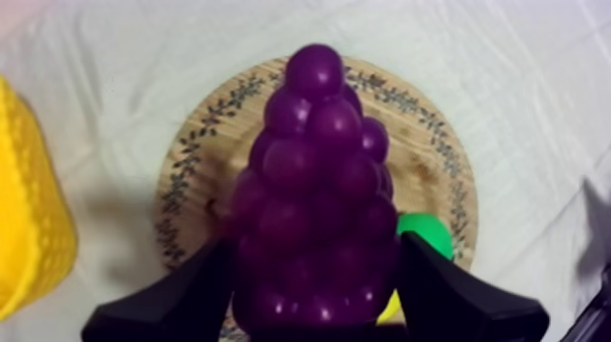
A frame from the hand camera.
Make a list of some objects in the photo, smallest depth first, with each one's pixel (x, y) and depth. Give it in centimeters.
- yellow plastic basket: [38, 239]; 20.2 cm
- green toy: [426, 226]; 29.1 cm
- round wooden plate: [429, 167]; 34.8 cm

